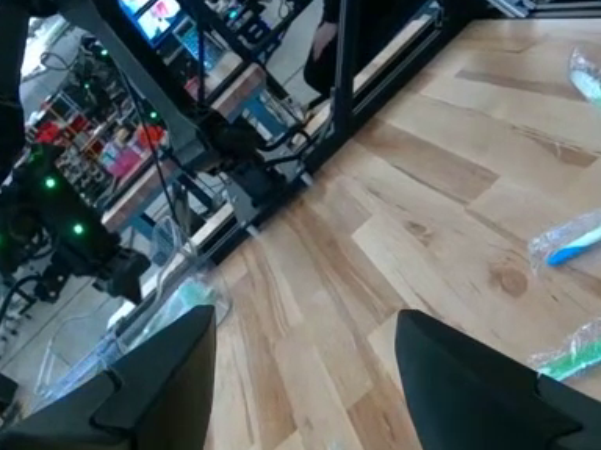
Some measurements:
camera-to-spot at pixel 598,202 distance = 35.9 centimetres.
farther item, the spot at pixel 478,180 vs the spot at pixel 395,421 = The spot at pixel 478,180.
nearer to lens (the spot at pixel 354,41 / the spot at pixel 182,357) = The spot at pixel 182,357.
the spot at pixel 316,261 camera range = 56.3 centimetres.
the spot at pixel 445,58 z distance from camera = 68.8 centimetres.
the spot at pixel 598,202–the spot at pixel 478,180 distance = 11.9 centimetres.
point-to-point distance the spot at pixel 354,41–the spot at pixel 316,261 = 31.1 centimetres.
